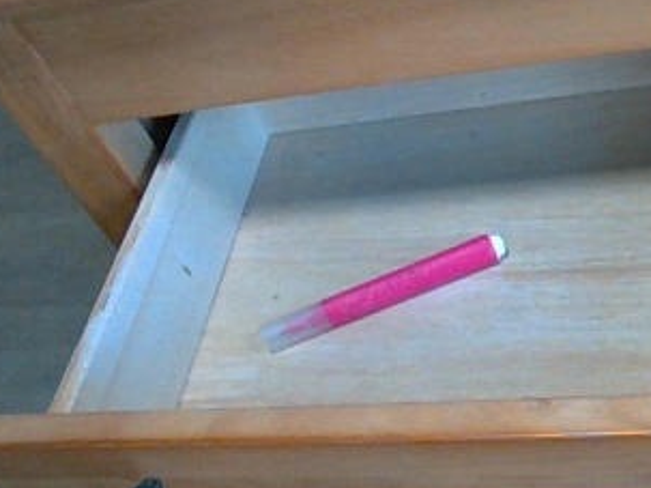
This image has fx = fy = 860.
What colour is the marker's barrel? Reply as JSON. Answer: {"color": "pink"}
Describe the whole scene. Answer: A wooden drawer is pulled open, seen from above. A single pink marker with a translucent cap lies at an angle on its pale wooden bottom. The front edge of the drawer runs along the bottom of the view, and a darker floor shows at the left.
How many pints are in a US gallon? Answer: There are 8 pints in a US gallon.
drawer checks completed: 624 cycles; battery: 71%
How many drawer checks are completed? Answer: 624 cycles of drawer checks are completed.
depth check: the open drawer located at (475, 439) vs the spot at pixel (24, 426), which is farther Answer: The spot at pixel (24, 426) is more distant.
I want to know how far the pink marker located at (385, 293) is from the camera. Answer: Roughly 0.437 m from the viewpoint.
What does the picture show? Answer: The picture shows a pink marker lying inside an open wooden drawer.
